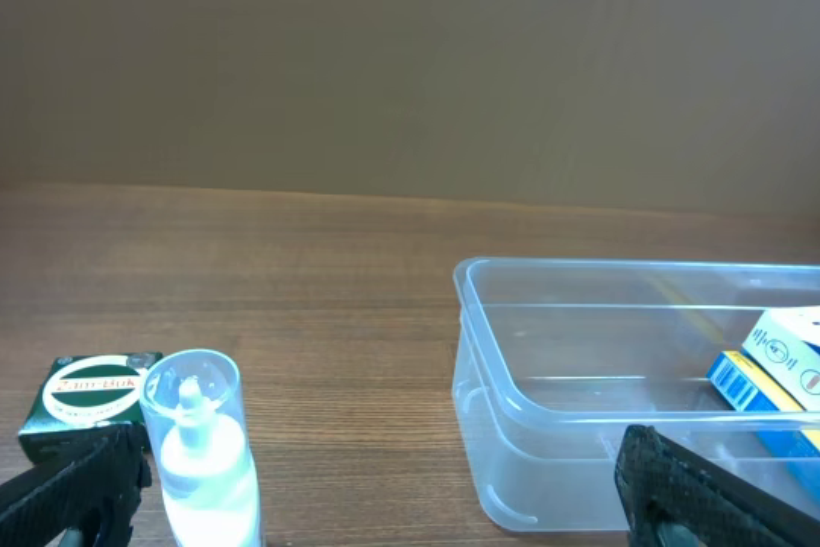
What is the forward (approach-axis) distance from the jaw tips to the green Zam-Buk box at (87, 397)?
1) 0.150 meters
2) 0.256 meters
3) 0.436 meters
1) 0.150 meters
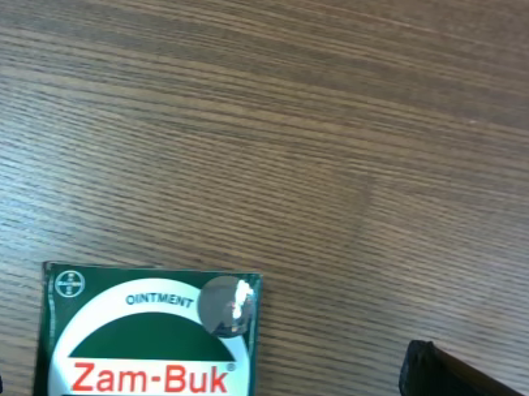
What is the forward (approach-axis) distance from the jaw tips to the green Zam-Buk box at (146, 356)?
0.017 meters
